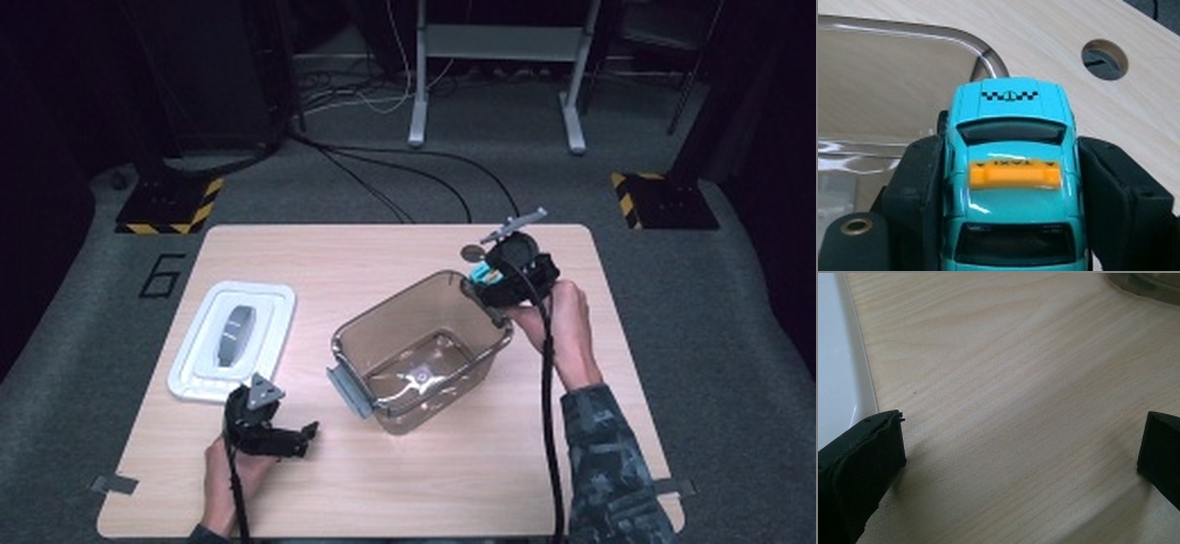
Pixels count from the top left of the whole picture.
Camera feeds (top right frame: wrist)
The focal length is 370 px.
the point at (914,111) distance from lens	26.2 centimeters.
camera distance difference the point at (986,29) vs the teal toy taxi at (1013,191)	28.5 centimeters.
the point at (1157,109) depth value	36.4 centimeters.
closer one (the point at (1162,117), the point at (1020,134))	The point at (1020,134).
measured distance the point at (986,29) to the teal toy taxi at (1013,191)	30.9 centimeters.
